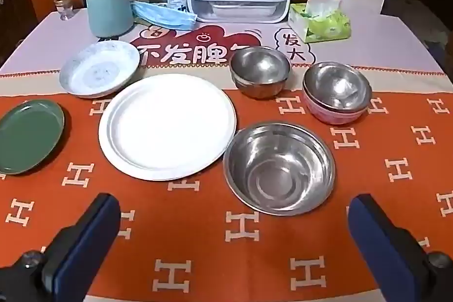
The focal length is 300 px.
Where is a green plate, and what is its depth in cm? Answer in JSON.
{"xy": [22, 140], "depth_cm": 44.8}
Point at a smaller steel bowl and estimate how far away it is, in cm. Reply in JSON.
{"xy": [258, 69], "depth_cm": 55.2}
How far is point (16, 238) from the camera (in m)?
0.328
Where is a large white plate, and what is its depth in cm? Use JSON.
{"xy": [166, 126], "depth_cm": 48.8}
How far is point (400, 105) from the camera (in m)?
0.544
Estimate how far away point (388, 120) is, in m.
0.515
